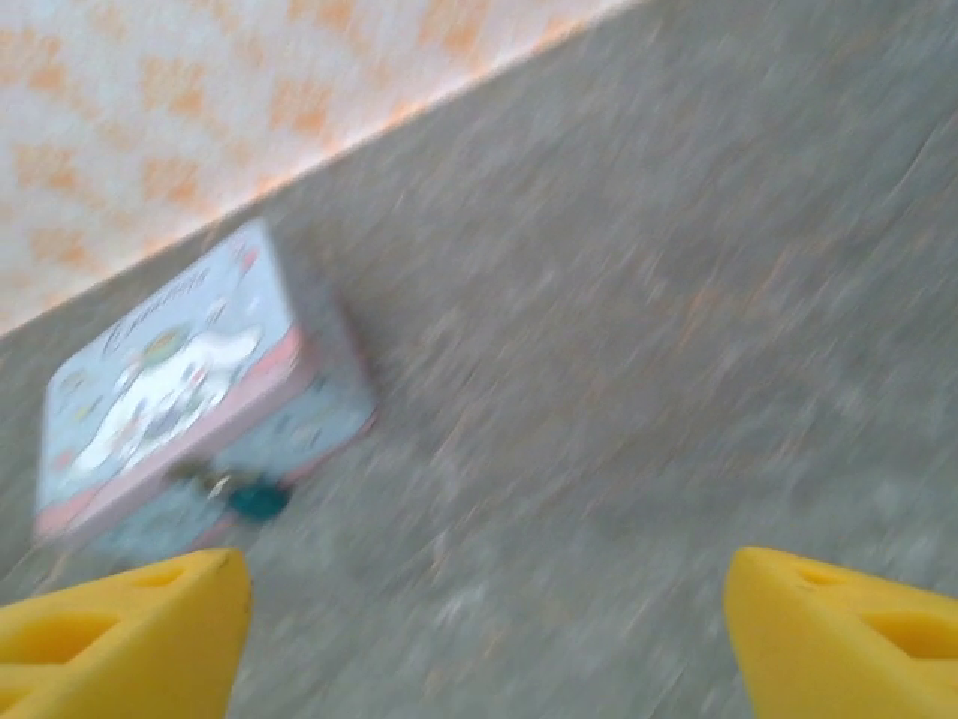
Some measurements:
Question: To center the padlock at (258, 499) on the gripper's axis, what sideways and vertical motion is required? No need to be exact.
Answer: left 126 millimetres, down 141 millimetres

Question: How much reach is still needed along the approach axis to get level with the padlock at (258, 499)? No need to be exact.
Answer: ~187 millimetres

